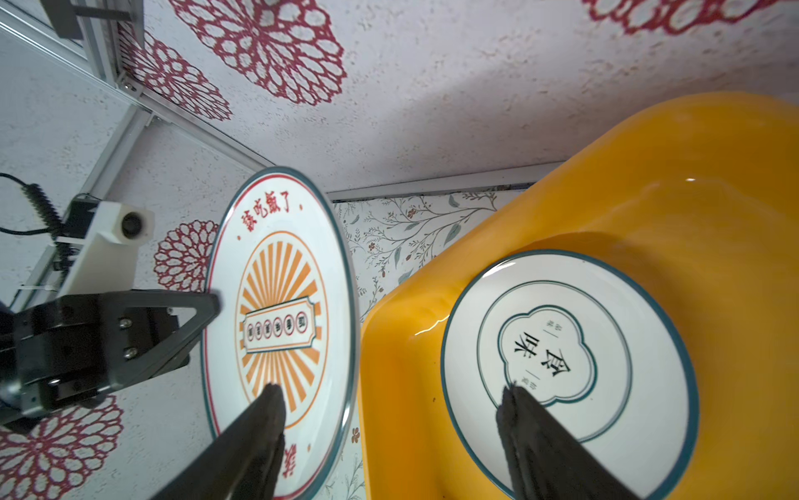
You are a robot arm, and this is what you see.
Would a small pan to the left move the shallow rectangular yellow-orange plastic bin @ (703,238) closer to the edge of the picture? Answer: yes
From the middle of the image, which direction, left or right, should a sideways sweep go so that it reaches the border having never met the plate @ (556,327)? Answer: left
